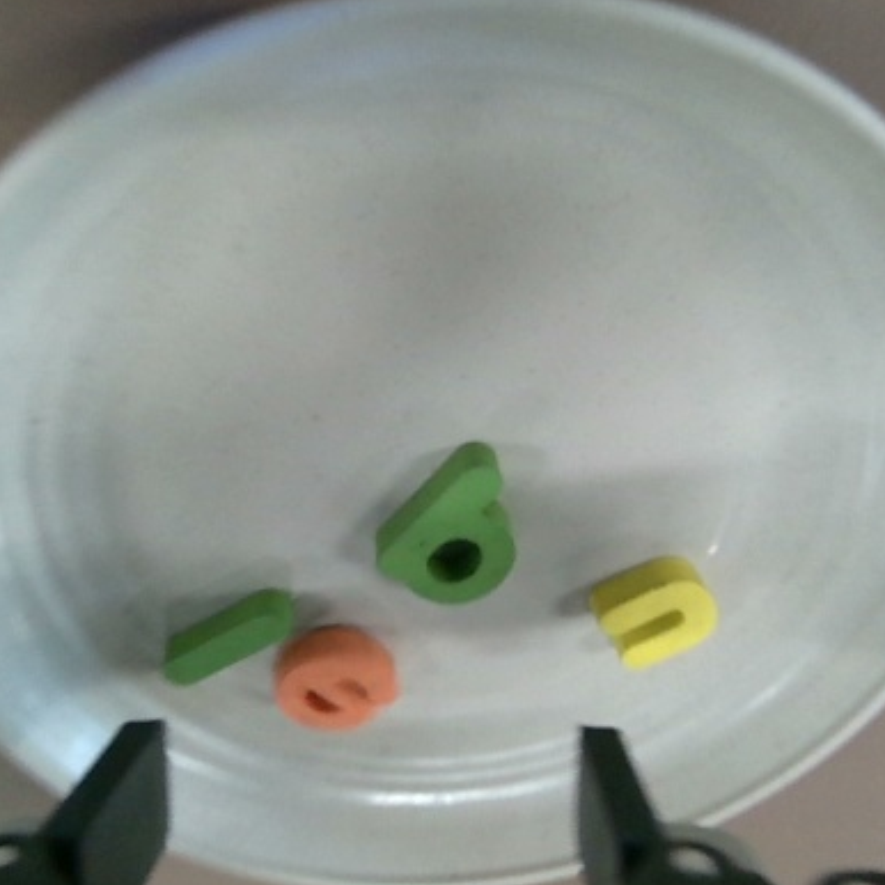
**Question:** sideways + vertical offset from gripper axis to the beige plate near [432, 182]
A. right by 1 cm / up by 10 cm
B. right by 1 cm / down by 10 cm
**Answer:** A

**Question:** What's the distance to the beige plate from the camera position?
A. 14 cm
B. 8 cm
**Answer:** A

